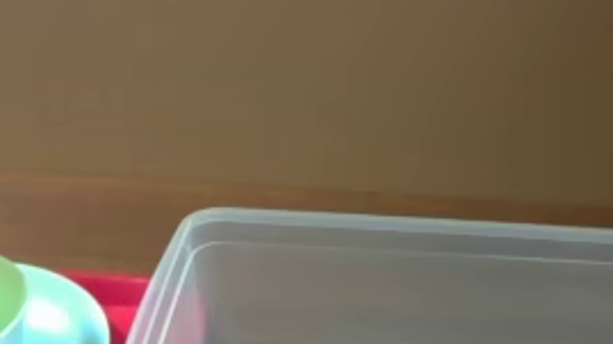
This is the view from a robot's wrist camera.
Question: Has the point at (x=552, y=78) got more than 1200 mm of space between it and the camera?
Answer: No.

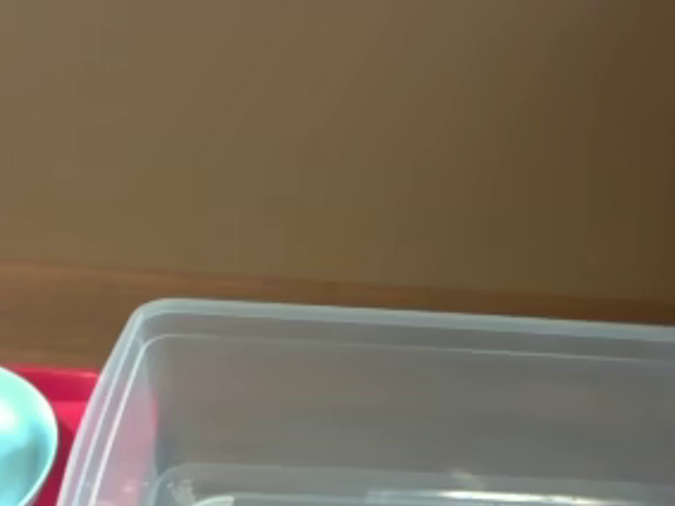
Question: Has the point at (x=170, y=361) got more than 500 mm of space between it and the camera?
Answer: No.

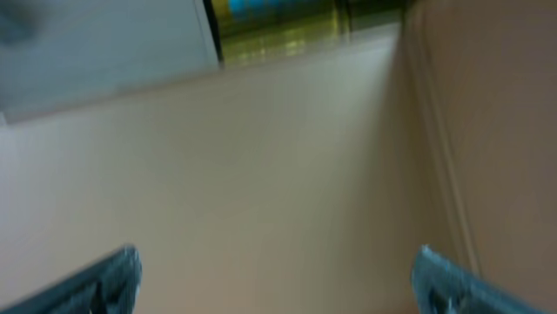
Question: Has the point at (x=312, y=128) got more than 1400 mm of space between it and the camera?
Answer: No.

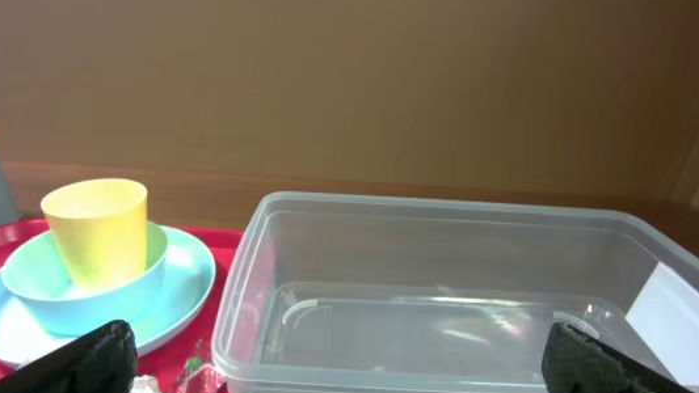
Question: Has the point at (x=179, y=392) got more than 170 mm of space between it and the camera?
Answer: Yes.

